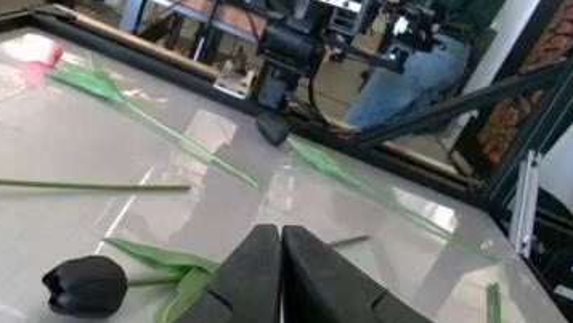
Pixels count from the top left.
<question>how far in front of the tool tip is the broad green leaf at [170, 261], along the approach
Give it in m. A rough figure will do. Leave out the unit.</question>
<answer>0.22</answer>
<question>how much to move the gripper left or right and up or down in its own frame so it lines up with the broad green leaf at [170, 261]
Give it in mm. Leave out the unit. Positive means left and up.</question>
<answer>[57, -135]</answer>
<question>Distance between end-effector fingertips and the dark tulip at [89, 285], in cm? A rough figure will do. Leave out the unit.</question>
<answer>21</answer>
